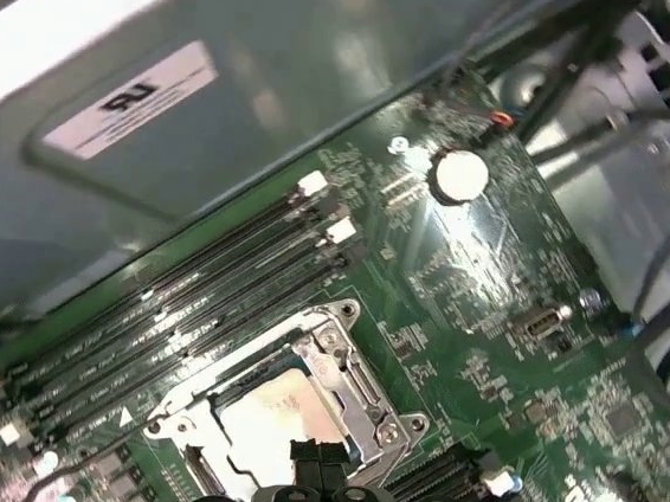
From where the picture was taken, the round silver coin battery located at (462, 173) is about 19 centimetres away.
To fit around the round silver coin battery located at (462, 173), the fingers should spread 2 centimetres.
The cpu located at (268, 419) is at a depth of 19 centimetres.
